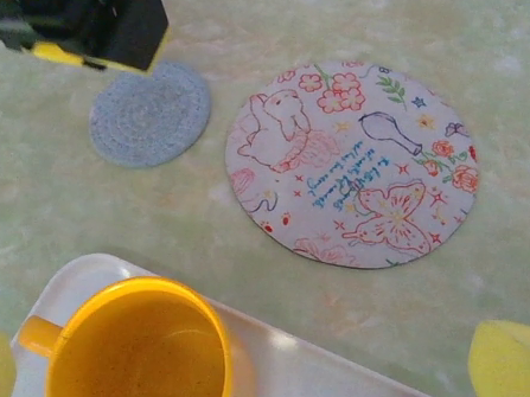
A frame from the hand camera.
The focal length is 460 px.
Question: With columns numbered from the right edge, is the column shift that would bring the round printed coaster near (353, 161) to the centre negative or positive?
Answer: Positive

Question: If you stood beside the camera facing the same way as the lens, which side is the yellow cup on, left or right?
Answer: Left

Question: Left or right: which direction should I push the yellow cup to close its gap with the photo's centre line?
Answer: Right

